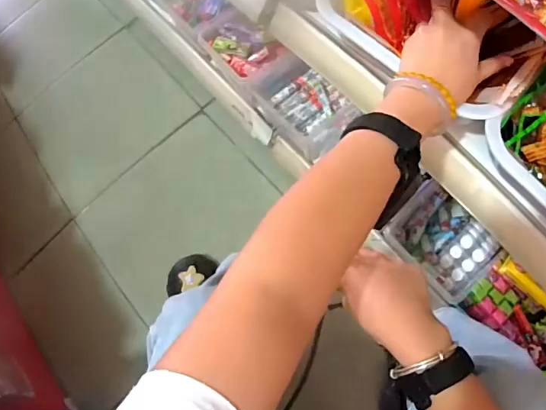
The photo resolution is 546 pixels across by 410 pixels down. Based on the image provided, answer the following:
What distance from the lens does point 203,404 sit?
21.3 cm

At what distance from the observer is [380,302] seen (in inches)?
14.60

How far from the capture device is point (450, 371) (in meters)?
0.336

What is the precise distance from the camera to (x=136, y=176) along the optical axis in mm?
1090

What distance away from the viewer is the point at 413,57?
0.409m

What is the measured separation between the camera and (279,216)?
0.291 meters

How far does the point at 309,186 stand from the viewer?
30.6 cm

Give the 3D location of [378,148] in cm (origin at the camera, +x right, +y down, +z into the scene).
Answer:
(7.7, -4.2, 33.5)

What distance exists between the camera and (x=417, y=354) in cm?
34.5

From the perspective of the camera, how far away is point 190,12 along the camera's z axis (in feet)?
2.798
